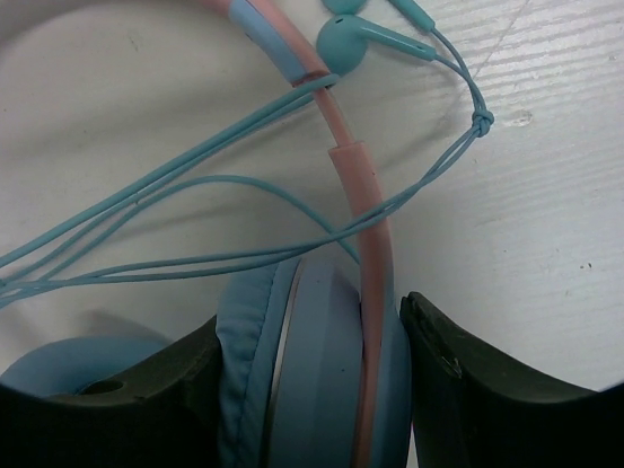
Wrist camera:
Operator: The ear cup at (253, 303): left or right of the hand? Reply in plain English.
Robot: That's left.
Operator: Is the headphones at (316, 390) positioned less than 2.9 cm from the arm's fingertips? (Y/N)
Robot: N
Operator: Give me the range from the camera to the ear cup at (253, 303). Answer in centimetres. Reply in plain English.
Robot: The depth is 10.5 cm.
